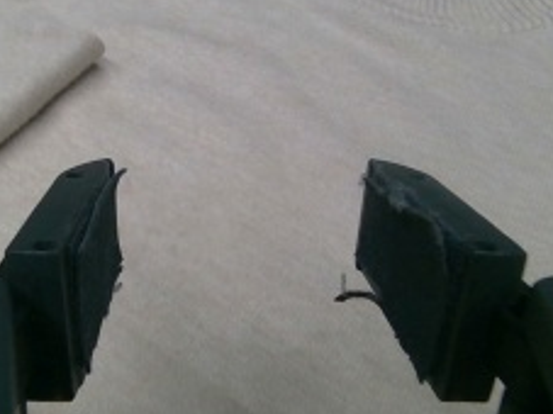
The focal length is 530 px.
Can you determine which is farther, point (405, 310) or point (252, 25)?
point (252, 25)

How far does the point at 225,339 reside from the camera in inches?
5.79

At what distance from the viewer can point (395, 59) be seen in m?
0.244

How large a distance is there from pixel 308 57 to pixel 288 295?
126 mm

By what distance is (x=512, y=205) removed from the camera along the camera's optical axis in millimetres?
190

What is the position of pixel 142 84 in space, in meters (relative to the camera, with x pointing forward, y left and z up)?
(0.220, 0.058, 0.053)

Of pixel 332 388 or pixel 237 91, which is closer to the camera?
pixel 332 388

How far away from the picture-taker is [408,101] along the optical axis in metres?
0.225

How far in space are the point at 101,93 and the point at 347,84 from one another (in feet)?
0.343

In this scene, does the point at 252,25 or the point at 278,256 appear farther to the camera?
the point at 252,25

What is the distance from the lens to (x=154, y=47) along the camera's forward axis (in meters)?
0.240

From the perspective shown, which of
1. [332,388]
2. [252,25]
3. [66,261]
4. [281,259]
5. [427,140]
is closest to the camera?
[66,261]

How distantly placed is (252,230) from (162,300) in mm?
38

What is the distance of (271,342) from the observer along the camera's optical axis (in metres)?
0.148

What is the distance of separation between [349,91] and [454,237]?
0.157m

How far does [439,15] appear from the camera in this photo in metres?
0.268

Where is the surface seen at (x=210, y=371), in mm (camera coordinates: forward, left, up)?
(141, 18, -43)

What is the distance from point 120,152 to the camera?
0.192 meters

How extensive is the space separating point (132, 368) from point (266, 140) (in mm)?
100

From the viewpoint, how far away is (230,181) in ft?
0.612

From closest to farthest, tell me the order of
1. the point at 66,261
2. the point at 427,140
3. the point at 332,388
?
the point at 66,261
the point at 332,388
the point at 427,140

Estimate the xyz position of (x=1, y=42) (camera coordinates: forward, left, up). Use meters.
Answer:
(0.207, 0.116, 0.070)

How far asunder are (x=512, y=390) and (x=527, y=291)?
0.013m
